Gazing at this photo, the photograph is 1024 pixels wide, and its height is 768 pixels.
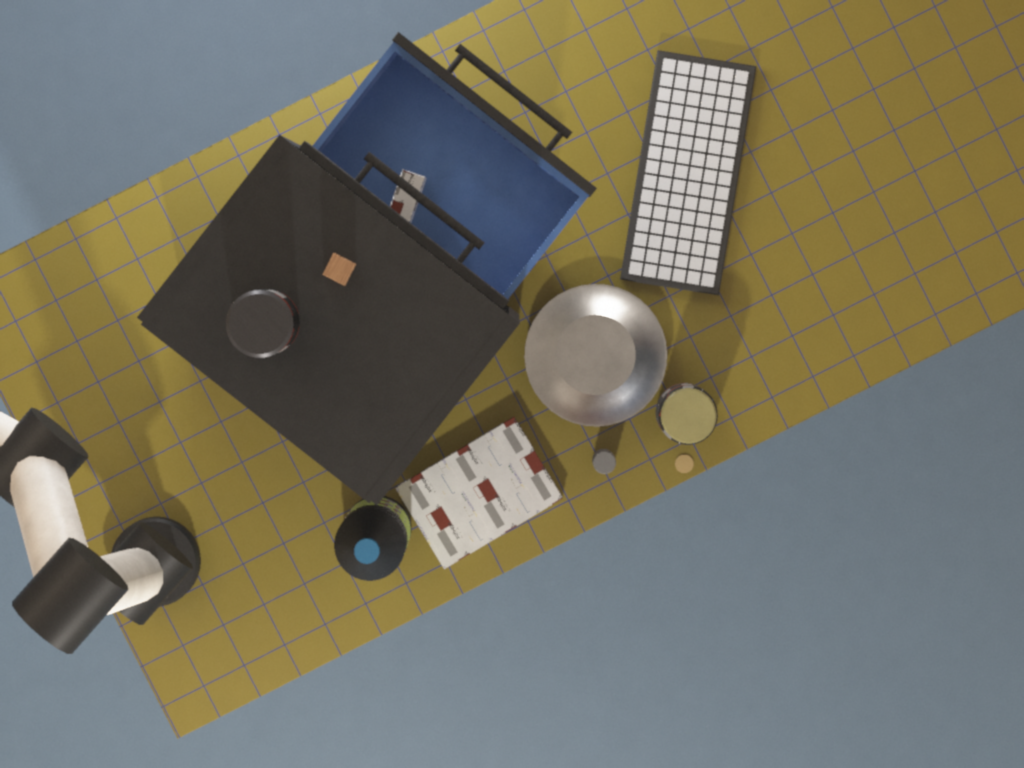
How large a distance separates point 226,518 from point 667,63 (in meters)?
0.825

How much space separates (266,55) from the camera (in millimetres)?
4651

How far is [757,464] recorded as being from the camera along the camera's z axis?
15.341 feet

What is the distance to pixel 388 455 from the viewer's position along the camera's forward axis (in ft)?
11.401

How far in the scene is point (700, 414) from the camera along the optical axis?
12.829 feet

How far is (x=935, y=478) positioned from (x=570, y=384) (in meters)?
0.891

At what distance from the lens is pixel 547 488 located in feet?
13.090

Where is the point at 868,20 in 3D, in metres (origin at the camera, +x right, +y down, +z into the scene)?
(0.463, -0.472, 3.990)

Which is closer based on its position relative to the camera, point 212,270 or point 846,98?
point 212,270

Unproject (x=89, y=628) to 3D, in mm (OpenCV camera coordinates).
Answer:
(-466, 269, 3386)

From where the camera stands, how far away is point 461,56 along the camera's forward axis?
361.7 cm

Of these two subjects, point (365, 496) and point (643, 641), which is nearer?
point (365, 496)

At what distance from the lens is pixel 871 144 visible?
399.7cm

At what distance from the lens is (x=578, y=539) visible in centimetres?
468.1

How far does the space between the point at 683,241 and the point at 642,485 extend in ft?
1.060

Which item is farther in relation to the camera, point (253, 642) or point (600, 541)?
point (600, 541)

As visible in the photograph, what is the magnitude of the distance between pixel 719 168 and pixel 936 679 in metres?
1.084
